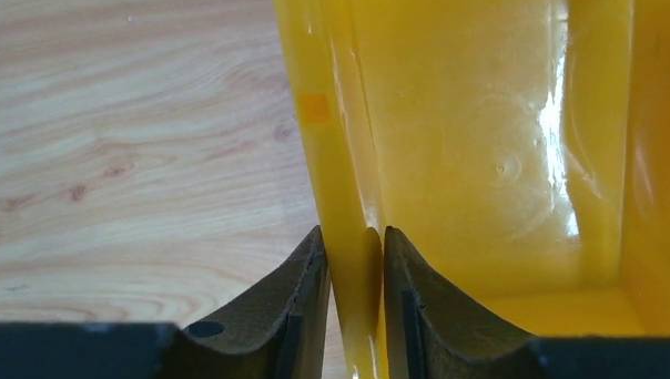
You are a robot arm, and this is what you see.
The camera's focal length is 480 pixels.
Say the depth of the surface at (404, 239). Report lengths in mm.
125 mm.
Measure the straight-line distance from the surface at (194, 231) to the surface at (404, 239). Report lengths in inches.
4.7 in.
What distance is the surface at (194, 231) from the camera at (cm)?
21.6 cm.
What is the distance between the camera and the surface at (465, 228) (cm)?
20.0 cm.
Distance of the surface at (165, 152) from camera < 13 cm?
No.
